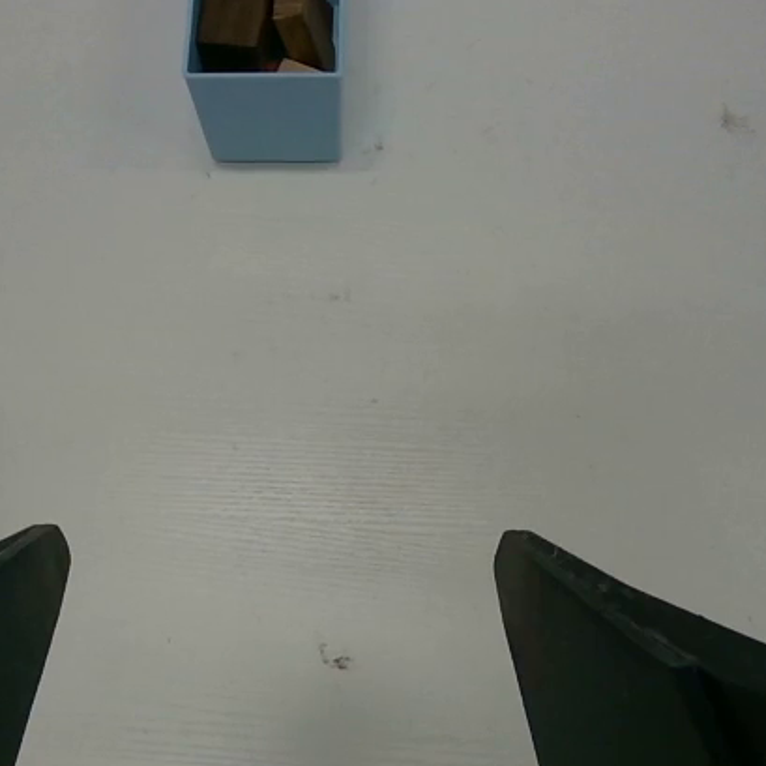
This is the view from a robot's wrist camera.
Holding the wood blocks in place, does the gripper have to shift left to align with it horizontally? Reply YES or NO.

YES

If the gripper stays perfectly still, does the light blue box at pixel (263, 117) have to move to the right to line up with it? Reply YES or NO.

YES

